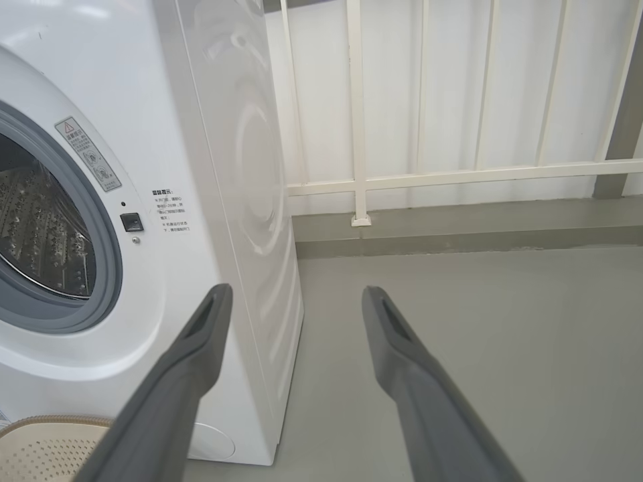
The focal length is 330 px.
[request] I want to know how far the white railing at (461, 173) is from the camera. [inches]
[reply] About 41.6 in.
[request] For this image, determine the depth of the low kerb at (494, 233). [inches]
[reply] About 41.9 in.
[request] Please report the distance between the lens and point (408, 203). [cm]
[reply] About 125.6 cm.
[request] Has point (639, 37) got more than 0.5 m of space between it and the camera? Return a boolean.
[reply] True
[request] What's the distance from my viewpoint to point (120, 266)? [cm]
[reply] About 36.7 cm.
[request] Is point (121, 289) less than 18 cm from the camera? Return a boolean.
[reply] False
